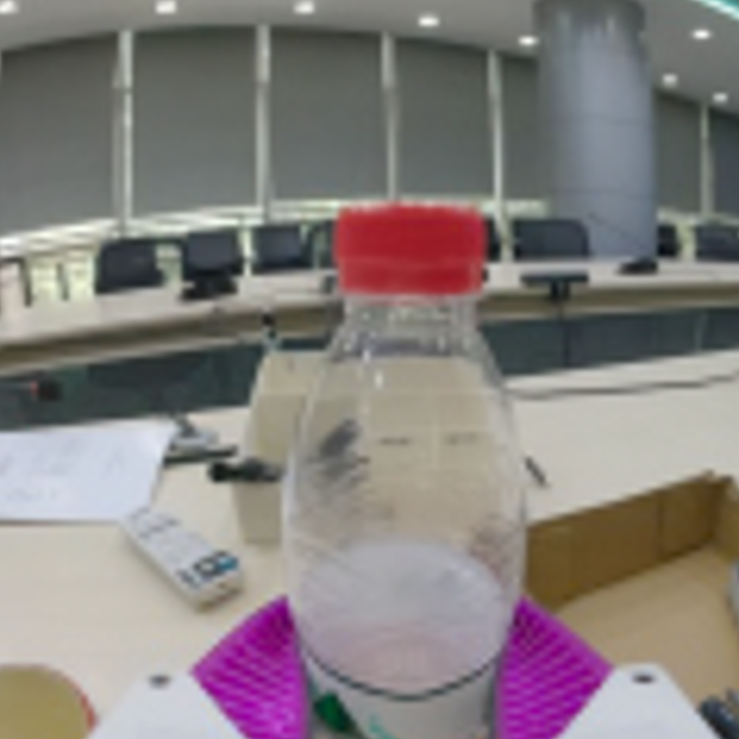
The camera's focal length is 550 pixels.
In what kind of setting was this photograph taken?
A conference or meeting room
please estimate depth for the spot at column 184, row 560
About 1.2 feet.
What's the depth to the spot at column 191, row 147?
About 15.0 feet.
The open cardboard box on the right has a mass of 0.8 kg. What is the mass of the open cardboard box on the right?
0.8 kg
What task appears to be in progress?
Grasping or moving a bottle
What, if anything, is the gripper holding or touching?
The gripper appears to be holding a clear bottle with a red cap between its purple fingers.
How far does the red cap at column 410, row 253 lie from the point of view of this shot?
About 0.3 feet.
